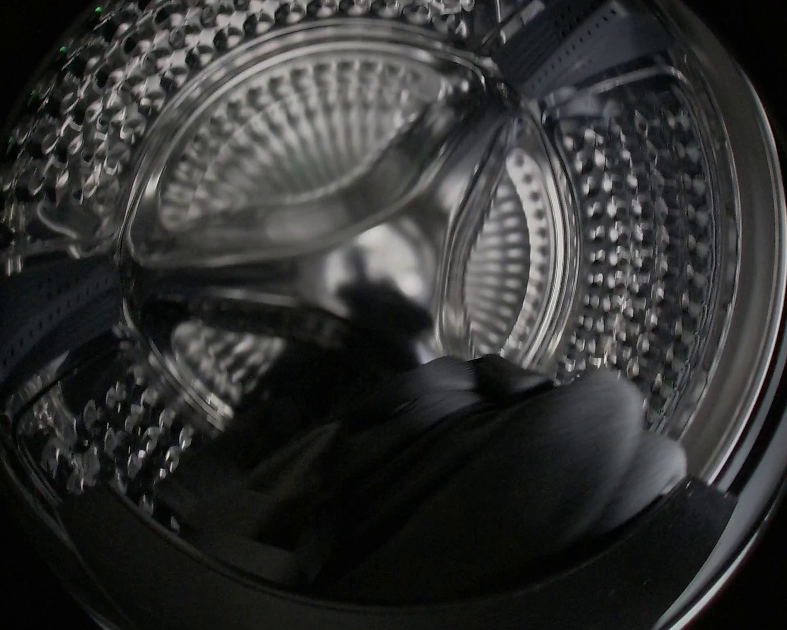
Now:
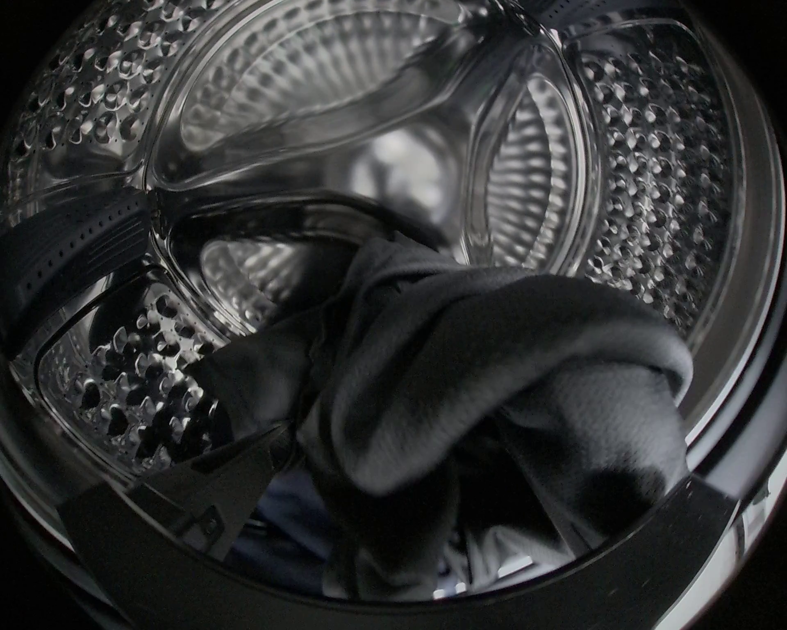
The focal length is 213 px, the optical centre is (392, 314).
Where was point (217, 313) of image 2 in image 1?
[186, 395]
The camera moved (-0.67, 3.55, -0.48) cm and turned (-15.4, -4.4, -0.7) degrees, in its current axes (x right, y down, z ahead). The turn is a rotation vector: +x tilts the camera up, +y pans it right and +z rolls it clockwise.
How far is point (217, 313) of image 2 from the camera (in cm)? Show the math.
Same point in image 1: (186, 395)
Lens distortion: too large to triangulate
Depth by eye ≈ 20.6 cm
